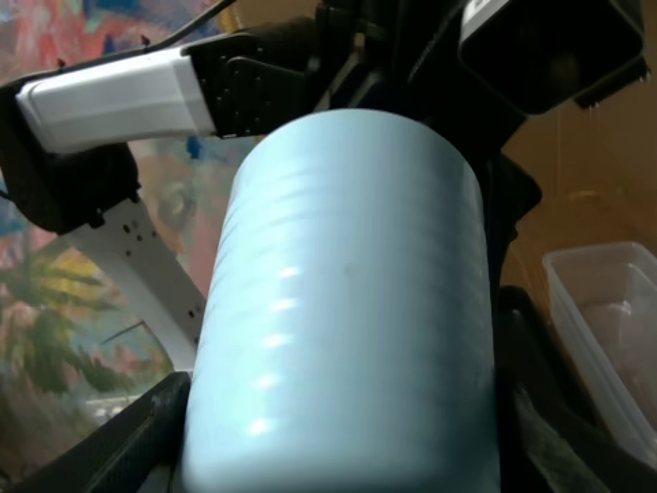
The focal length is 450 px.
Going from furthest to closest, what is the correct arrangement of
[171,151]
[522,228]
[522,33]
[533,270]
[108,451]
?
[171,151] > [522,228] > [533,270] > [522,33] > [108,451]

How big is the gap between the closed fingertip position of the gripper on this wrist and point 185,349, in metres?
0.394

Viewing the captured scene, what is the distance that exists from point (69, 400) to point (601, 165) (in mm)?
1615

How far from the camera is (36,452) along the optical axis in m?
1.534

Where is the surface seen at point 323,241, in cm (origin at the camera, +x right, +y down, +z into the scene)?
(-0.1, -0.1, 8.6)

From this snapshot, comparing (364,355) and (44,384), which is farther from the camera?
(44,384)

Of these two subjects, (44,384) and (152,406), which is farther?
(44,384)

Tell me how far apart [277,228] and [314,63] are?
0.167 m

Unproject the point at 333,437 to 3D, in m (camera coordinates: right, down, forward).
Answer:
(0.001, 0.030, 0.069)

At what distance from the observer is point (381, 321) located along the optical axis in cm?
7.9

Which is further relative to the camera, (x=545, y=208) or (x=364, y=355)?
(x=545, y=208)

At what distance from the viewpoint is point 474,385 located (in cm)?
8.1

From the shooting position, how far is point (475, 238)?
103 millimetres

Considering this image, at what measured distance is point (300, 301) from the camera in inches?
3.17

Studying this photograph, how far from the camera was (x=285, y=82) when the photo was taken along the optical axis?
9.15 inches

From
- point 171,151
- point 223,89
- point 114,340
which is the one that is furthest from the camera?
point 114,340

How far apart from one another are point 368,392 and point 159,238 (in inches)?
16.48

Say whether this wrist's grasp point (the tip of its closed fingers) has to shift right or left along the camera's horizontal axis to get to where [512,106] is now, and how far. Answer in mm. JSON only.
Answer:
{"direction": "right", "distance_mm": 64}

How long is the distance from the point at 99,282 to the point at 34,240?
18.3 centimetres

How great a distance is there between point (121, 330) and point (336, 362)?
1347mm

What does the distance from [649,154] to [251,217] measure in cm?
104.2

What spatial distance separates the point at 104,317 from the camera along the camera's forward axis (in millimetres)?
1247

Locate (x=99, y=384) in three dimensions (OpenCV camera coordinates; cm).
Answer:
(-70.0, 42.1, 137.5)

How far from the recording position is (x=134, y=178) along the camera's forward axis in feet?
1.420

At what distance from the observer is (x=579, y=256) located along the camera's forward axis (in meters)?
0.613

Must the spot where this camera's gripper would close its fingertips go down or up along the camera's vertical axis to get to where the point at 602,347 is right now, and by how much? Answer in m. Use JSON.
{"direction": "down", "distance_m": 0.099}

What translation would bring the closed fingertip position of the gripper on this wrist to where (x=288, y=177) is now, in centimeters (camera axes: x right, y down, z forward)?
(-1.2, -4.9, 0.2)
